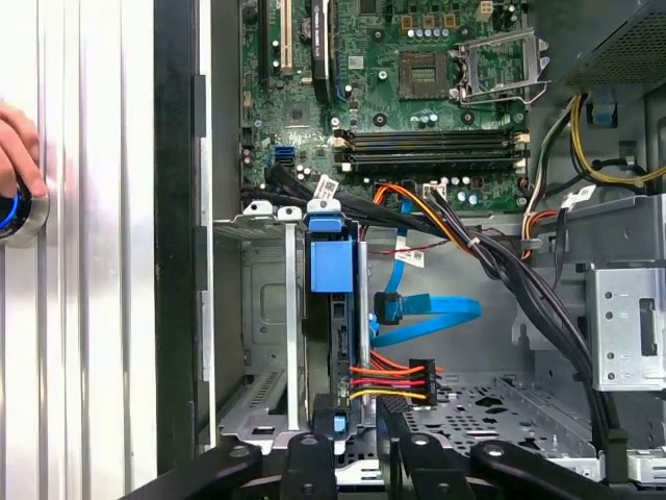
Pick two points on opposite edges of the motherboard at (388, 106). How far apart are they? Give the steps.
Actual span ≈ 24.1 cm
Opposite edges: (241, 106), (524, 106)
Apparent span = 524 - 241 = 283 px
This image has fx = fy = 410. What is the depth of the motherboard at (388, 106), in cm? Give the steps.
Depth = focal length * actual span / apparent span = 410 * 24.1 / 283 = 34.9 cm
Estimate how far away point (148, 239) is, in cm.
37.7
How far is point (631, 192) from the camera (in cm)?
32.0
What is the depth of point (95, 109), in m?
0.380
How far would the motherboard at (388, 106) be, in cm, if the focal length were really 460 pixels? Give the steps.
Depth = focal length * actual span / apparent span = 460 * 24.1 / 283 = 39.2 cm
